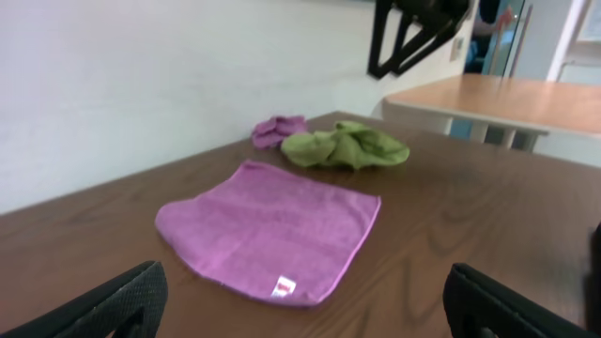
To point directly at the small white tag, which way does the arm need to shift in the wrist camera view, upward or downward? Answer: Down.
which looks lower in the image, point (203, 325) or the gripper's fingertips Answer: Point (203, 325).
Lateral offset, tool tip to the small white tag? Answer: 2.1 centimetres left.
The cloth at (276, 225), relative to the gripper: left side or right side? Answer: Left.
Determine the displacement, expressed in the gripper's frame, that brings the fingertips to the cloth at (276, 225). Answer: 4.0 centimetres left; 21.2 centimetres down; 31.3 centimetres forward.
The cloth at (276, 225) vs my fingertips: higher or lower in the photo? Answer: Higher.
